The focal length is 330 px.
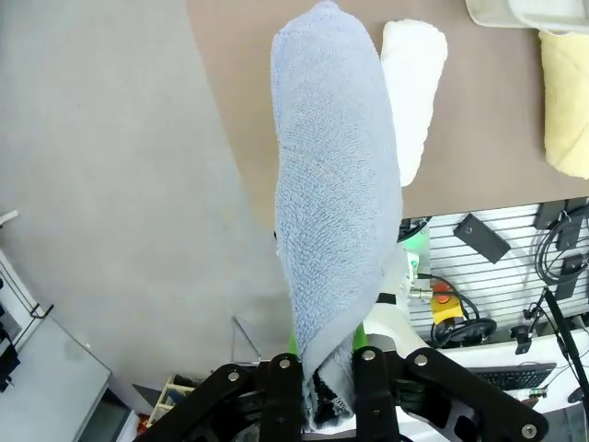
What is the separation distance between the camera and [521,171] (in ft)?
1.447

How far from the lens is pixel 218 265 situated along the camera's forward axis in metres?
1.856

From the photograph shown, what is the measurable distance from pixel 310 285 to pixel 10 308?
379.1 centimetres

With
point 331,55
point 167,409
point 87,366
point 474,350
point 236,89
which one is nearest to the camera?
point 331,55

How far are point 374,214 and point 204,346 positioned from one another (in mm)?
2550

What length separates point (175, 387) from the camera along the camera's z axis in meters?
2.750

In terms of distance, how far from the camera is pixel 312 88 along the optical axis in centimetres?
16.3

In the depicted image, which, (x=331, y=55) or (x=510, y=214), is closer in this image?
(x=331, y=55)

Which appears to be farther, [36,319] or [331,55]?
[36,319]

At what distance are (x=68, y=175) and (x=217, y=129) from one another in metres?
1.107

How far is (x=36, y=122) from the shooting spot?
1558mm

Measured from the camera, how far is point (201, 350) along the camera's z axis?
2435mm

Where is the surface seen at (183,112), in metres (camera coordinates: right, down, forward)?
(-0.486, -0.497, 1.378)

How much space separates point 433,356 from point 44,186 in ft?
8.126

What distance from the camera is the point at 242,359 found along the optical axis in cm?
236.7

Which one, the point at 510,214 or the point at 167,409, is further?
the point at 167,409

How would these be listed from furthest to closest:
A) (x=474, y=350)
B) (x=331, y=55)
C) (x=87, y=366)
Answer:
(x=87, y=366)
(x=474, y=350)
(x=331, y=55)

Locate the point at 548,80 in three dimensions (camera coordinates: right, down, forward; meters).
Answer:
(0.352, -0.198, 0.331)

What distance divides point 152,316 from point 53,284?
1.158 m

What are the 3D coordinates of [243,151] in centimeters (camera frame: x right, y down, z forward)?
(-7.8, -11.6, 51.7)

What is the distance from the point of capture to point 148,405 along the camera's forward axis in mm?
3551

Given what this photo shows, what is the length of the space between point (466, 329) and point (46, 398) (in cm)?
379.4

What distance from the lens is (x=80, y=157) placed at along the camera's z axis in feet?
5.339
